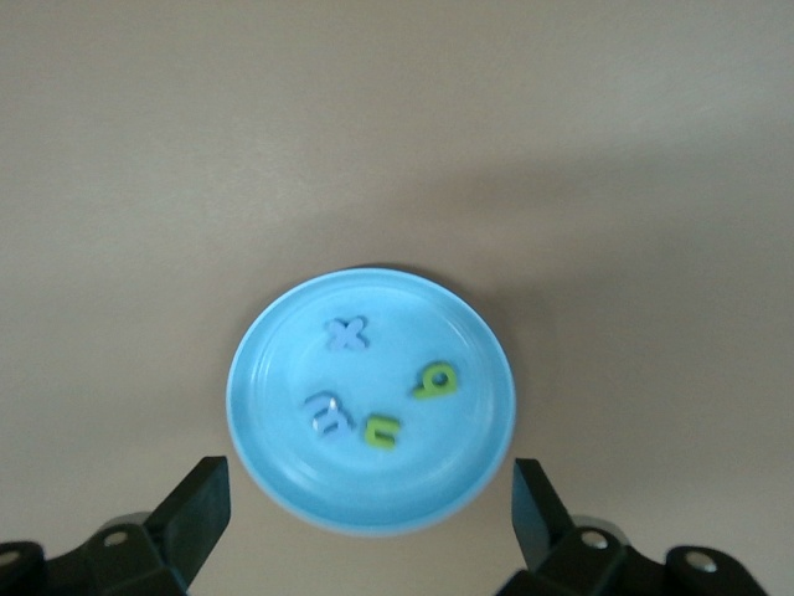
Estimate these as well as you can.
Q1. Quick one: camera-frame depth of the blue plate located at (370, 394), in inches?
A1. Around 14.0 in.

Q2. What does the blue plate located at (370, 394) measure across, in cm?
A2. It measures about 19.8 cm.

